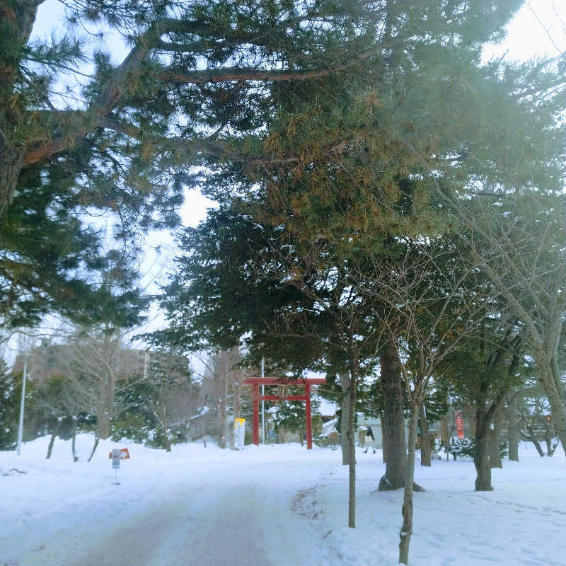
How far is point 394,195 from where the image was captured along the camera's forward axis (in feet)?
23.0

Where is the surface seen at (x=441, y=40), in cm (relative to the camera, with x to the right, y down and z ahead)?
(196, -299, 648)

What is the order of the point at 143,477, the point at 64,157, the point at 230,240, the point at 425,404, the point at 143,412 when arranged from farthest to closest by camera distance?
the point at 143,412 > the point at 425,404 > the point at 143,477 > the point at 230,240 > the point at 64,157

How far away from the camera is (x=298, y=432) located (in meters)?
49.2

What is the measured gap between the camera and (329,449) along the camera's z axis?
40.6m

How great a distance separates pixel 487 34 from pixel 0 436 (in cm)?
2914

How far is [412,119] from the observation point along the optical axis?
6.41 metres

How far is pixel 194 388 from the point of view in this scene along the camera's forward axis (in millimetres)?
38625

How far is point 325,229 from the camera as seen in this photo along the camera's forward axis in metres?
7.22

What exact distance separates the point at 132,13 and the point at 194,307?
609 centimetres

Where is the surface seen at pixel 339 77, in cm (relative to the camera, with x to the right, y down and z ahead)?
(77, -281, 718)

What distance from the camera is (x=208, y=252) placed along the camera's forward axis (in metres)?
10.3

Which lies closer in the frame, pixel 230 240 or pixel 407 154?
pixel 407 154

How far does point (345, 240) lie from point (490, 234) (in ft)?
6.47

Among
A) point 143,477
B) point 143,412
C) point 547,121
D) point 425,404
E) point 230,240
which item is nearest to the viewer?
point 547,121

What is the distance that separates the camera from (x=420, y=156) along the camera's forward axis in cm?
649

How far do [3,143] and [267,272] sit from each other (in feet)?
15.6

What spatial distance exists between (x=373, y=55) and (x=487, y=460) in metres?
9.69

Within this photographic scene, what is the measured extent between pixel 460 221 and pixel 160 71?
4.51 meters

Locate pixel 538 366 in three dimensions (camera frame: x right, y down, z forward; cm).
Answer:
(267, 88, 550)

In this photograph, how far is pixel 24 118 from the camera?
5.84 meters

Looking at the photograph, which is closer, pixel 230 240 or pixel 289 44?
pixel 289 44

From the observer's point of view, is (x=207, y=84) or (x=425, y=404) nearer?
(x=207, y=84)
